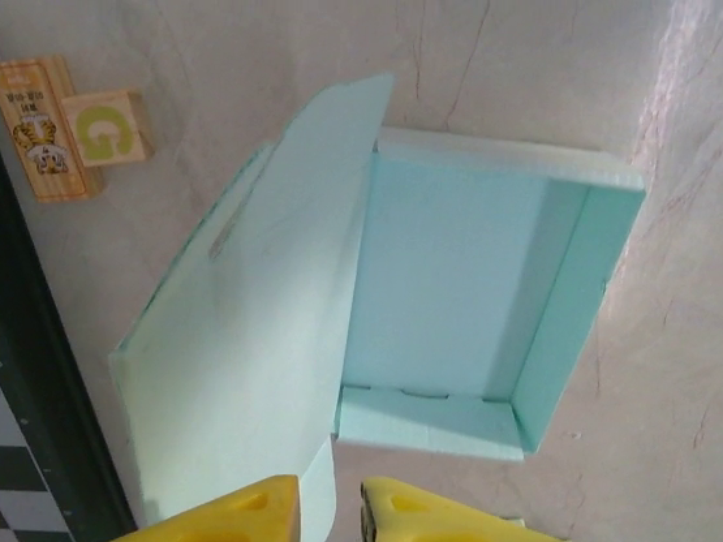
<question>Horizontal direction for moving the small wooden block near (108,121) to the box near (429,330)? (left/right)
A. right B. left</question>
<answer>A</answer>
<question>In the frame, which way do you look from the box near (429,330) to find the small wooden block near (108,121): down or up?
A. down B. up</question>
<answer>B</answer>
